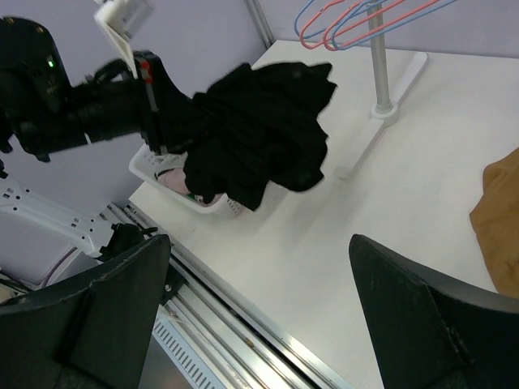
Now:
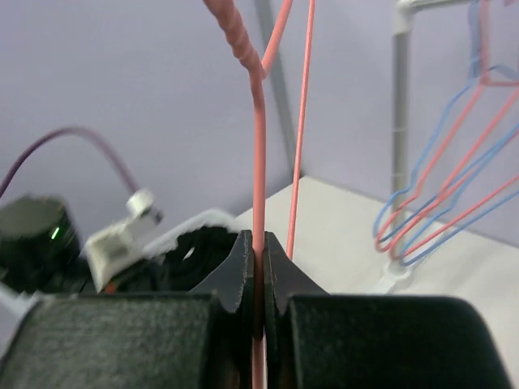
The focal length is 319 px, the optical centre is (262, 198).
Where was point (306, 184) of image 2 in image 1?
[278, 46]
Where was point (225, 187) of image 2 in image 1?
[198, 74]
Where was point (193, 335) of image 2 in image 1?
on the gripper
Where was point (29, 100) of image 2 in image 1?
out of view
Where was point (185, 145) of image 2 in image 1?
[141, 37]
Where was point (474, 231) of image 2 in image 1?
[456, 50]
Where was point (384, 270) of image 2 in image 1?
[372, 111]
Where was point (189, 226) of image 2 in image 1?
hidden
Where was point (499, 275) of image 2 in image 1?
[481, 87]
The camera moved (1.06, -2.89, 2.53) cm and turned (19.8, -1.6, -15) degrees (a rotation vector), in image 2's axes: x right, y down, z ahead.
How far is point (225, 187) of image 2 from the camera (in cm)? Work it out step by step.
In image 1: (198, 74)
Lens distortion: small
With the camera's turn undone = (198, 74) rotated by (-19.8, 1.6, 15) degrees = (229, 179)
Shift in y = 179 − 187 = -8 px, too small to triangulate
Depth ≈ 100.5 cm
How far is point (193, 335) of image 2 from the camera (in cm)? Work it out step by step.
In image 1: it moves with the camera, so can't triangulate
Depth ≈ 3.1 cm
